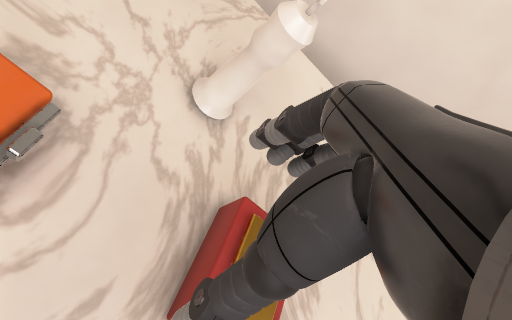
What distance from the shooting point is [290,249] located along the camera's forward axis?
83 mm

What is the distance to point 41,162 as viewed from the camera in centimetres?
35.4

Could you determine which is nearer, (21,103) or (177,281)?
(21,103)

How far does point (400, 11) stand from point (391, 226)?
0.96 m

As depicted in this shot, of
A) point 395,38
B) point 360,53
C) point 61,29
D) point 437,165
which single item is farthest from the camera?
point 360,53

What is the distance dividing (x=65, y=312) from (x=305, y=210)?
33.8cm

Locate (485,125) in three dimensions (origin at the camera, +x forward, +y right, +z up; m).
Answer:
(0.070, 0.048, 0.007)

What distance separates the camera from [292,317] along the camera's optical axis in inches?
19.29

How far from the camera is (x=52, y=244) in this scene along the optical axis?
334 mm

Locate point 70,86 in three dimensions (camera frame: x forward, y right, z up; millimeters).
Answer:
(403, -225, 89)

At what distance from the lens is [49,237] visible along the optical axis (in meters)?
0.33

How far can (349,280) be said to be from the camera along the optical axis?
0.60 meters

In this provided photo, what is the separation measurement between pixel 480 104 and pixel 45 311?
111.8cm

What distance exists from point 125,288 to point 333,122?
1.128 feet

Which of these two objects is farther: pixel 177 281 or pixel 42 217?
pixel 177 281

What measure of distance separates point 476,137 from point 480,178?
0.43 inches

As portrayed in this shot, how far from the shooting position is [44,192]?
34.5 centimetres

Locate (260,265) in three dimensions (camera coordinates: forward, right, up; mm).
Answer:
(92, 1, -29)

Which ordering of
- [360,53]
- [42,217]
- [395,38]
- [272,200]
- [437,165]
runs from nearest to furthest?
1. [437,165]
2. [42,217]
3. [272,200]
4. [395,38]
5. [360,53]

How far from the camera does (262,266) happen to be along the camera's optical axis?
0.300 ft

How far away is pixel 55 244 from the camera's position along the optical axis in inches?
13.19

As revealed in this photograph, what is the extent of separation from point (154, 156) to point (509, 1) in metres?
0.88

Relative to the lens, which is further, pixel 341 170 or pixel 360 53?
pixel 360 53
